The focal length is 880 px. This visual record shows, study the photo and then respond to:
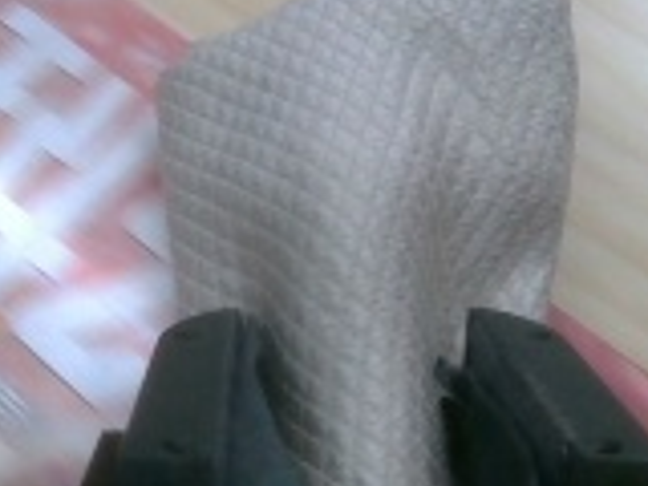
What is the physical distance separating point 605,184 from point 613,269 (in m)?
0.016

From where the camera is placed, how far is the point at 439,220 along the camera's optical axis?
102 mm

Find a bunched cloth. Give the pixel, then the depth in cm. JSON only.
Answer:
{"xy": [386, 245], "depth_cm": 9.5}

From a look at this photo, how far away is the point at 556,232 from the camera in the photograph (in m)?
0.120

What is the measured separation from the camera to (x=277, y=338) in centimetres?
9.5

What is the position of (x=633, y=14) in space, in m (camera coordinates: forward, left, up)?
(0.167, -0.056, 0.041)

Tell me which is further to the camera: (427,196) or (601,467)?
(427,196)

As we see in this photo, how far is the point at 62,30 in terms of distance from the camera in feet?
0.470

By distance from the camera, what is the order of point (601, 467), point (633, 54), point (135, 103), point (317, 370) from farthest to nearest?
point (633, 54) > point (135, 103) > point (317, 370) > point (601, 467)

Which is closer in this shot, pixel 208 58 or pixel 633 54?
pixel 208 58

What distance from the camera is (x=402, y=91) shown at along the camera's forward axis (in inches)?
4.03

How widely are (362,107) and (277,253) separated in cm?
1.9

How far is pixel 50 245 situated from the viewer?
12.3cm

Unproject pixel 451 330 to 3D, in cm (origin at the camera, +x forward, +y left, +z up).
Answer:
(10.2, -1.5, -1.0)

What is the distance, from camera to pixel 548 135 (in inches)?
4.47

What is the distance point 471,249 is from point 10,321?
62 millimetres

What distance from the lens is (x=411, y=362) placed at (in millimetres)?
92
